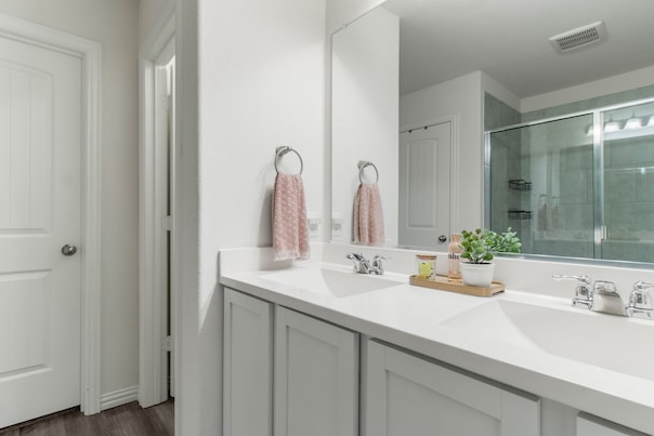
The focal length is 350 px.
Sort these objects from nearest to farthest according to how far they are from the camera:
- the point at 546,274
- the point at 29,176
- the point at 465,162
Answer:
the point at 546,274, the point at 465,162, the point at 29,176

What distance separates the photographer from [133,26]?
6.68 feet

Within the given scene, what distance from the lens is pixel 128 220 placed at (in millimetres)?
2012

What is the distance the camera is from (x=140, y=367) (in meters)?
1.98

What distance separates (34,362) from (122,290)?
509 mm

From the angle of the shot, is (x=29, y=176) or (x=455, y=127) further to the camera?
(x=29, y=176)

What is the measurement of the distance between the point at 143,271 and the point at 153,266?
0.19ft

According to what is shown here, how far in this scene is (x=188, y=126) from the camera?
1290 mm

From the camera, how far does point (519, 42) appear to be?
3.58 feet

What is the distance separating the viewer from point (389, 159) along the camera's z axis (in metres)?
1.45

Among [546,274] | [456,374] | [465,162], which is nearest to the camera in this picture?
[456,374]

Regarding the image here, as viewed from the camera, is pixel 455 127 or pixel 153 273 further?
pixel 153 273

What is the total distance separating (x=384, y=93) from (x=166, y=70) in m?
1.32

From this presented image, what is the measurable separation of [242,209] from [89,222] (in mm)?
1065

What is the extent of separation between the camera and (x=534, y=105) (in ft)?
3.42

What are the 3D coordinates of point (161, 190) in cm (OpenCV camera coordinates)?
(-92, -15, 197)

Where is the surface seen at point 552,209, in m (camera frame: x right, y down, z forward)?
(0.64, -0.02, 1.00)

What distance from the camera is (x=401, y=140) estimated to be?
4.58ft

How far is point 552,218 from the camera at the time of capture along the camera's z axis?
3.28 feet

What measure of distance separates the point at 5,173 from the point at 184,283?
1190 mm

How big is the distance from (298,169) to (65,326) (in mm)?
1515

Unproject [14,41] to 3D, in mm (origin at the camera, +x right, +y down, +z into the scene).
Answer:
(-1536, -869, 1728)

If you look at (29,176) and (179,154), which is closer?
(179,154)
